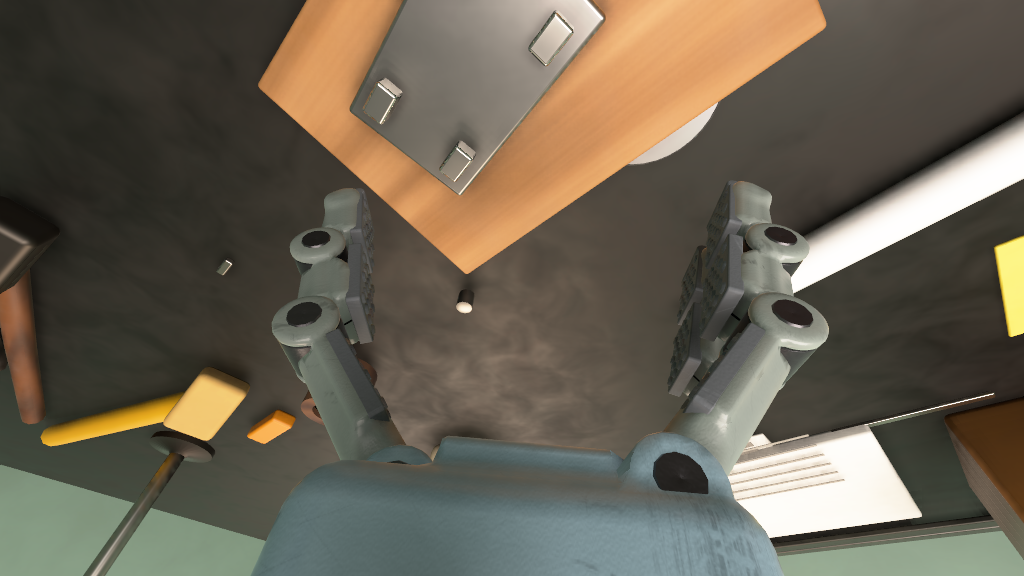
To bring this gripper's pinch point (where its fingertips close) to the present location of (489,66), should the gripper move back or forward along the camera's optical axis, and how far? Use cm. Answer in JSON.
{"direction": "forward", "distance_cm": 8.5}

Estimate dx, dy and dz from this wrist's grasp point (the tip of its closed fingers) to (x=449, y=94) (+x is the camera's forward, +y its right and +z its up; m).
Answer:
(0.098, -0.046, 0.094)

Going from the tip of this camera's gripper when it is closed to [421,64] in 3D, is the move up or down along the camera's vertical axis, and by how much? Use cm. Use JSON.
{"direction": "up", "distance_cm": 10.7}

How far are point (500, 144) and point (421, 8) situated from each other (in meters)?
0.083

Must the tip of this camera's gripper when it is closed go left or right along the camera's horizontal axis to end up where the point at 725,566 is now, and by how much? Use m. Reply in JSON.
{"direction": "right", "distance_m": 0.017}

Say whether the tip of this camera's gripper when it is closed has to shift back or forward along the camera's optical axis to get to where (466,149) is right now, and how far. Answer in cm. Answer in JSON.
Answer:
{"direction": "forward", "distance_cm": 11.0}

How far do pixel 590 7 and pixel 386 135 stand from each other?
0.469 ft

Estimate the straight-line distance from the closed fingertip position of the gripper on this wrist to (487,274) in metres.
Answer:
0.242

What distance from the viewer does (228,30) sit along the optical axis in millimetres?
257

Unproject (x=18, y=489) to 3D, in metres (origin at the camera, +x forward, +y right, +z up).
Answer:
(1.328, -1.642, -0.670)

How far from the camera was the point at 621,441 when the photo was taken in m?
0.588

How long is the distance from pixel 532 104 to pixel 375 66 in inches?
3.77

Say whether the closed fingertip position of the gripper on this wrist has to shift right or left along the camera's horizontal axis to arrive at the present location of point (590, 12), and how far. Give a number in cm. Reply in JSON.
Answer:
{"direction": "right", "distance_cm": 3.2}

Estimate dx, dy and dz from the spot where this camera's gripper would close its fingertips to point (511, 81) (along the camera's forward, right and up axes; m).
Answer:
(0.088, -0.008, 0.097)

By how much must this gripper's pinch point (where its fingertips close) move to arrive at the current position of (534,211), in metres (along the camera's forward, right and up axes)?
(0.156, 0.009, 0.034)

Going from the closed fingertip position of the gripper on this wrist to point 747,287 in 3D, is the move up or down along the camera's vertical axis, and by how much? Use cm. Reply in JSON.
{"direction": "down", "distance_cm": 2.3}

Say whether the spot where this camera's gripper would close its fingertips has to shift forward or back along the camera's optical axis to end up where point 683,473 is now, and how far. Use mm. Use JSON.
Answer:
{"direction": "back", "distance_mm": 86}

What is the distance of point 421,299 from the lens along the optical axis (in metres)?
0.413

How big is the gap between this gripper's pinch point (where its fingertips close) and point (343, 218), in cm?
6.4

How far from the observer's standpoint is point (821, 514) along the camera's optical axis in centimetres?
67.3
